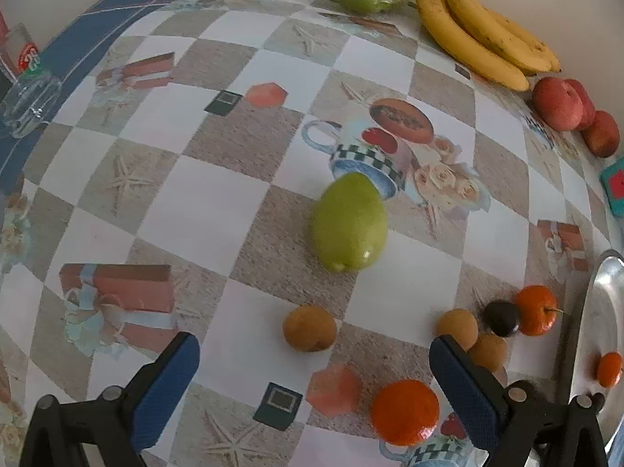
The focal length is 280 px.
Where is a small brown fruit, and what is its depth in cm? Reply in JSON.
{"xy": [310, 329], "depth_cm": 12.8}
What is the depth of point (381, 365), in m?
0.144
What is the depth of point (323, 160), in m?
0.171
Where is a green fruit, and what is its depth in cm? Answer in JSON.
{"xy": [348, 227], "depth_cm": 12.6}
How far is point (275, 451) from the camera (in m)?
0.125
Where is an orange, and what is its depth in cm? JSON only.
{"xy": [406, 409], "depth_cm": 11.3}
